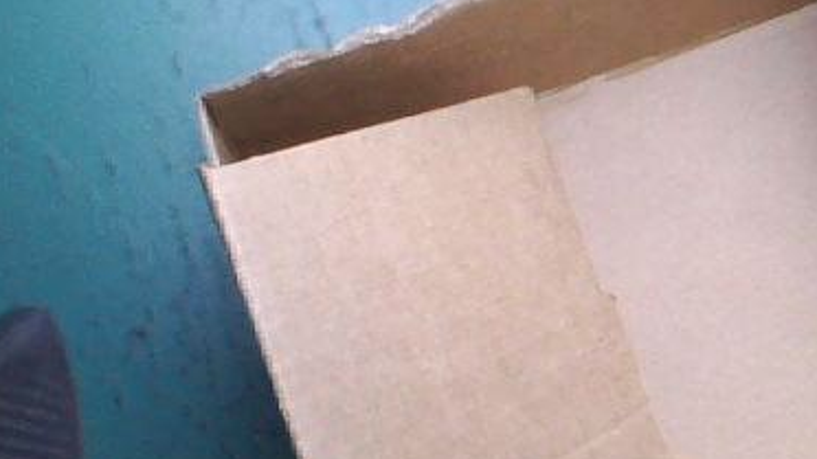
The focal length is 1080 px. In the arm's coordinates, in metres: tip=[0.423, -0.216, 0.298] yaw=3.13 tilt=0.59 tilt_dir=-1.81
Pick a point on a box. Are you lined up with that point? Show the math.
Box: pixel (427, 334)
Spot straight below the gripper: (391, 345)
Gap right in the picture ≈ 0.008 m
Gap up in the picture ≈ 0.002 m
Picture right, in the arm's axes = (cos(yaw), sin(yaw)) = (cos(3.13), sin(3.13)) = (-1.000, 0.012)
Picture up, in the arm's axes = (-sin(yaw), cos(yaw)) = (-0.012, -1.000)
Move = gap right × picture right + gap up × picture up = 0.008 × (-1.000, 0.012) + 0.002 × (-0.012, -1.000) = (-0.008, -0.002) m
Goal = tip + move = (0.423, -0.216) + (-0.008, -0.002) = (0.415, -0.218) m
Distance to move = √((-0.008)² + (-0.002)²) = 0.008 m
Lined up (within 0.02 m)? 0.008 < 0.02, so yes
